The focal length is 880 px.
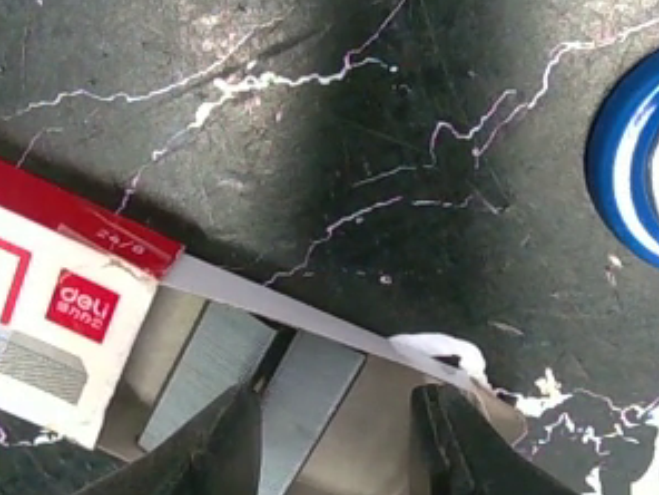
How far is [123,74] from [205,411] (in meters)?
0.055

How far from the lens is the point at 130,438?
16.0 centimetres

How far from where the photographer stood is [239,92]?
142 mm

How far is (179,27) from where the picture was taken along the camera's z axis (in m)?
0.140

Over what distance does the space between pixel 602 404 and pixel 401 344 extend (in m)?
0.038

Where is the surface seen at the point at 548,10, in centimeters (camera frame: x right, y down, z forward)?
(3.3, -3.5, 13.1)

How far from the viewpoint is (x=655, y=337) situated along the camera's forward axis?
149 millimetres

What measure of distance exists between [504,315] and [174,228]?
0.059 metres

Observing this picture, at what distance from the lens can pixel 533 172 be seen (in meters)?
0.141

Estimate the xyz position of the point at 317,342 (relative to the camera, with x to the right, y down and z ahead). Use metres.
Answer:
(-0.002, 0.017, 0.154)

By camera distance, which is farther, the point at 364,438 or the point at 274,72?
the point at 364,438

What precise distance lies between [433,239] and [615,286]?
32mm

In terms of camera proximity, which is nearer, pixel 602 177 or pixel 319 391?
pixel 602 177

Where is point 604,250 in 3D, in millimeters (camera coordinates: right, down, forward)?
(46, 1, 144)

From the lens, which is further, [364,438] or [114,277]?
[364,438]

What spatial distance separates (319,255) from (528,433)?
0.169 ft

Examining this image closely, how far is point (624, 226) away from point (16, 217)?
0.094 meters

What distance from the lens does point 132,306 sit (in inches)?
5.56

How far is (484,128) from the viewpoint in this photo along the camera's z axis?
0.139 m

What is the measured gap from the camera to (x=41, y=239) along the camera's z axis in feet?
0.455

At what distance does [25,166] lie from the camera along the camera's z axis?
5.98 inches
